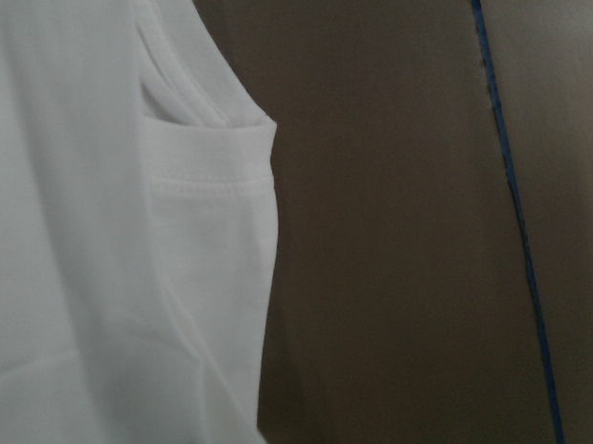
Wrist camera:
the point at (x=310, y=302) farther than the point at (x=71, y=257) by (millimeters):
52
